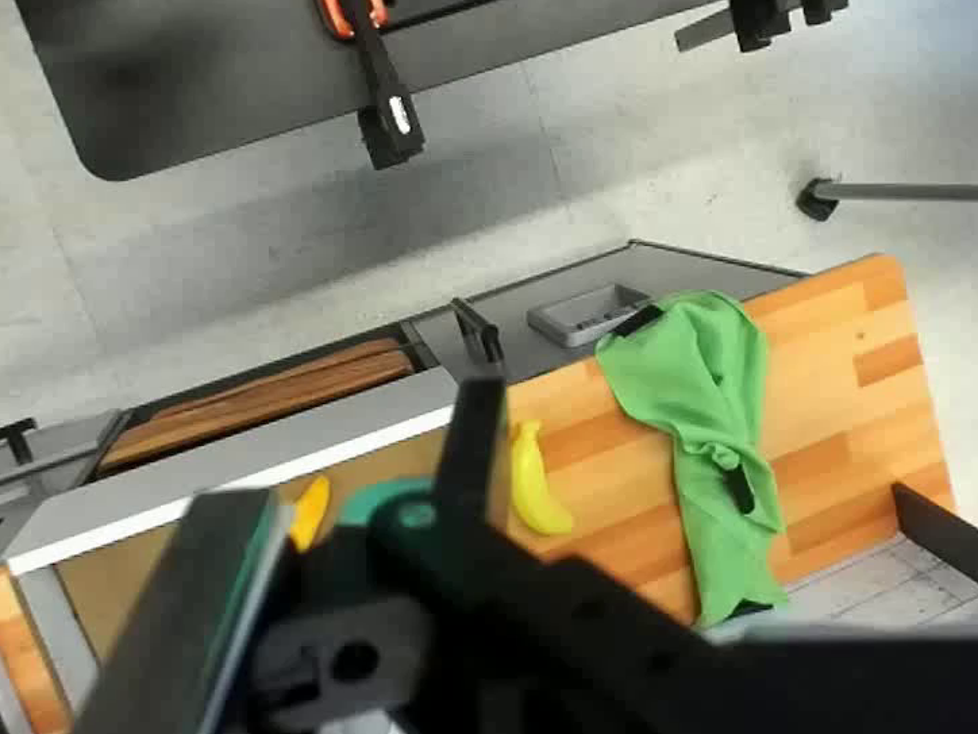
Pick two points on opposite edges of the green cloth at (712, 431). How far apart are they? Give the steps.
Physical size ≈ 26.4 cm
Edge pixels: (662, 300), (778, 603)
Apparent size = √((778 - 662)² + (603 - 300)²) = 324 px
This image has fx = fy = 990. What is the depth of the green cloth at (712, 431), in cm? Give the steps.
Distance = focal length · physical size / apparent size = 990 · 26.4 / 324 = 80.7 cm
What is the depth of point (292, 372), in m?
1.191
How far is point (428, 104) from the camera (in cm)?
129.7
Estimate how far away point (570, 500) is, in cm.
78.1
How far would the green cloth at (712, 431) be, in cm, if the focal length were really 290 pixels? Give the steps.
Distance = focal length · physical size / apparent size = 290 · 26.4 / 324 = 23.6 cm
